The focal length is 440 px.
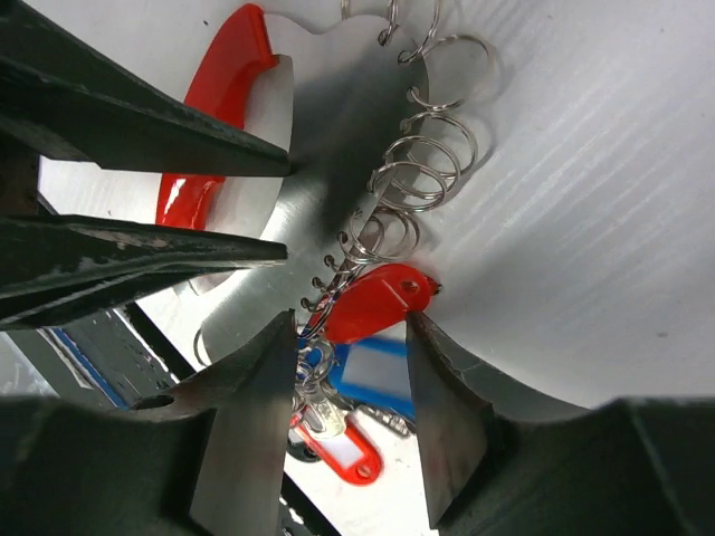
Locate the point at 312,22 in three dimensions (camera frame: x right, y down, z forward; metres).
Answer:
(-0.014, -0.076, 0.134)

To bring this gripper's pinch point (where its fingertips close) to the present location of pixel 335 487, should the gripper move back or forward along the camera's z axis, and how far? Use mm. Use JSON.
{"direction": "forward", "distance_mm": 51}

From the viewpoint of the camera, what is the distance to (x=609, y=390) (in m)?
0.13

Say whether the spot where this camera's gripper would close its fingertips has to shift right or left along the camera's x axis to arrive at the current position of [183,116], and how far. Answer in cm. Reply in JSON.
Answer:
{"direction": "left", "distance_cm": 4.2}

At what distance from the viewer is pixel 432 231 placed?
0.14 m

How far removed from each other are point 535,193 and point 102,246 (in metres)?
0.11

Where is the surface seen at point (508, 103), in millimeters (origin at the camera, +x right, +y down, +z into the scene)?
(41, -45, 116)

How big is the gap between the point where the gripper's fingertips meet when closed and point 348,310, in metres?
0.003

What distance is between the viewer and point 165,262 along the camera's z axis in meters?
0.11

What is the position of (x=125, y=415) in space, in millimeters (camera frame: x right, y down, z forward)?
(-22, 14, 41)

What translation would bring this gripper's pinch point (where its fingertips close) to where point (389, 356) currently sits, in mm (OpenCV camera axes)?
(13, 14, 6)

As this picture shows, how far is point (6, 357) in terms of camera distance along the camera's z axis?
0.32 meters

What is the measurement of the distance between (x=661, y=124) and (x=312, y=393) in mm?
143

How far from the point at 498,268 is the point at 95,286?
0.370 ft

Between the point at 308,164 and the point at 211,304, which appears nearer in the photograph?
the point at 308,164

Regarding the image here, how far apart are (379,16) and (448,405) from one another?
0.11 meters

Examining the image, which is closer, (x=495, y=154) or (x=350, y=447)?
(x=495, y=154)

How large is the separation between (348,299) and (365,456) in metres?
0.07

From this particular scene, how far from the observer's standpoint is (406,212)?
14.0cm

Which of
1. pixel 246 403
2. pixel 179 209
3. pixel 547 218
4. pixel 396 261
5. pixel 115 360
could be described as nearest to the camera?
pixel 246 403

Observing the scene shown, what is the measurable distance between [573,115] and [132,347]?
0.23 metres

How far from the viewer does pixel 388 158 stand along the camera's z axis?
5.36 inches

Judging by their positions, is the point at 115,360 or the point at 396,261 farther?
the point at 115,360

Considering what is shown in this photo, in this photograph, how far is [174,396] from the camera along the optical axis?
7.6 cm

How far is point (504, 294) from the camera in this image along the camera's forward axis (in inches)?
5.27

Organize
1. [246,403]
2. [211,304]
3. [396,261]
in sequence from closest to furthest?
[246,403] → [396,261] → [211,304]

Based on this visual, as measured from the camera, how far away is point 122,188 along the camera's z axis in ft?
0.66
